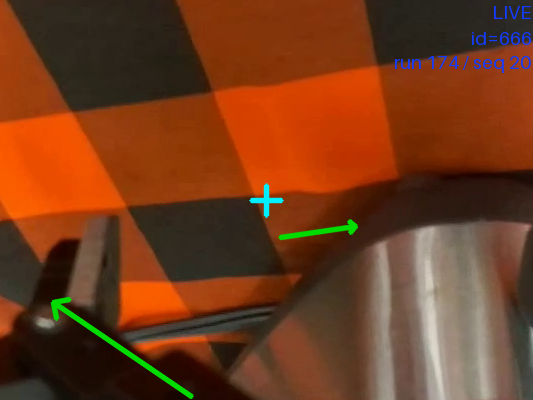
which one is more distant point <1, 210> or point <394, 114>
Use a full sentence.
Comparing point <394, 114> and point <1, 210>, the more distant object is point <1, 210>.
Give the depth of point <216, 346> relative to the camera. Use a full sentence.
Measured from the camera, point <216, 346> is 10.4 inches away.
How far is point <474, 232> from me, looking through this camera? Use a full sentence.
Measured from the camera, point <474, 232> is 6.9 inches away.
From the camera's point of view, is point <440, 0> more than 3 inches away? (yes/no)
yes
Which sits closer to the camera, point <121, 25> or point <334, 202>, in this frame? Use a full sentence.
From the camera's viewpoint, the closer of point <121, 25> and point <334, 202> is point <121, 25>.
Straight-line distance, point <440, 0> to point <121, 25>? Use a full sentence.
distance from point <440, 0> to point <121, 25> is roughly 2.8 inches
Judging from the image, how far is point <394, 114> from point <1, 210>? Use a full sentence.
The real-world distance between point <394, 114> and point <1, 210> is approximately 4.8 inches.
